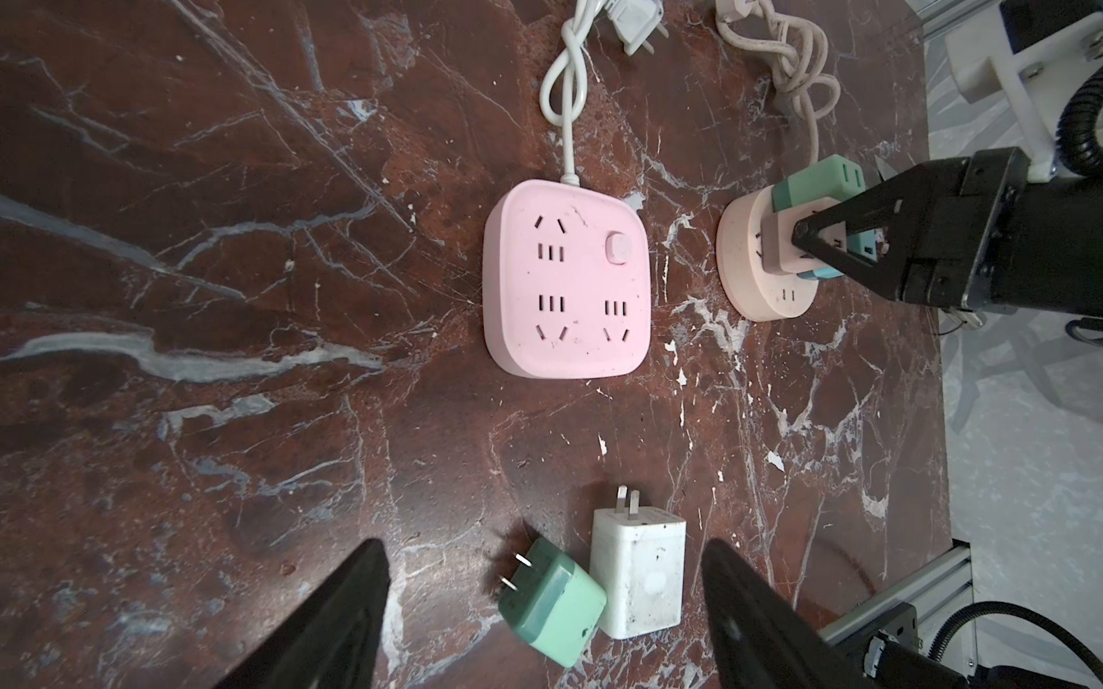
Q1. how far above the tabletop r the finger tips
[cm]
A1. The drop is 11.9 cm.

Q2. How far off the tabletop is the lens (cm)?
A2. The camera is at 20.4 cm.

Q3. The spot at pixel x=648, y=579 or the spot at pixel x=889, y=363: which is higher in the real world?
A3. It's the spot at pixel x=648, y=579.

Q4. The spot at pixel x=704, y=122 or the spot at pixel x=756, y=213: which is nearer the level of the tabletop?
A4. The spot at pixel x=704, y=122 is lower.

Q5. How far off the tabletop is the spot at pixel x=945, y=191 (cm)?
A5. It's 13.7 cm up.

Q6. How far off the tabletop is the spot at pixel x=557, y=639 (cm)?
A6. It's 2.6 cm up.

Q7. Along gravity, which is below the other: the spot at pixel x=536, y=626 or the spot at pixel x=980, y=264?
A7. It's the spot at pixel x=536, y=626.

